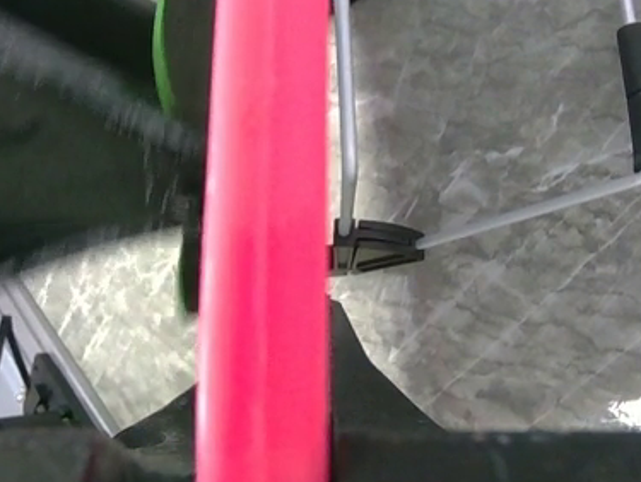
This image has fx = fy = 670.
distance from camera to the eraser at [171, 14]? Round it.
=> 11 cm
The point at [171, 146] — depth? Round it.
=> 10 cm
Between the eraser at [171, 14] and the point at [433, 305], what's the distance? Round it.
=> 23 cm
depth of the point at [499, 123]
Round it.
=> 29 cm
